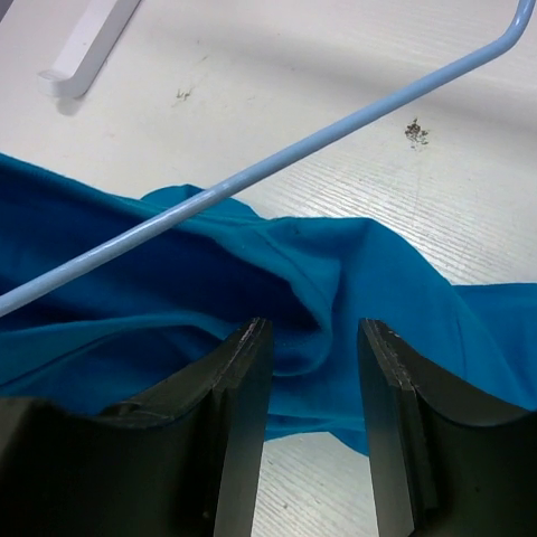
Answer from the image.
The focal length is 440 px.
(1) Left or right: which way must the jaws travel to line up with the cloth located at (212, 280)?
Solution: Left
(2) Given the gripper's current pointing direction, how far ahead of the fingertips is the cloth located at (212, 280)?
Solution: Around 1 in
